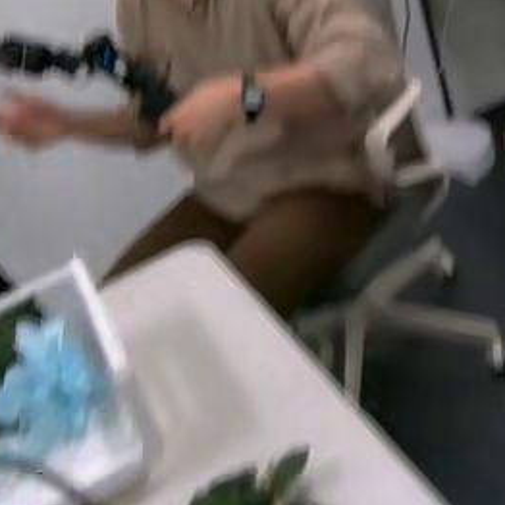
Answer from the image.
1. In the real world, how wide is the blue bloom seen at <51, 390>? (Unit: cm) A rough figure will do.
~10 cm.
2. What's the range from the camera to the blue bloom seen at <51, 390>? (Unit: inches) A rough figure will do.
~30 in.
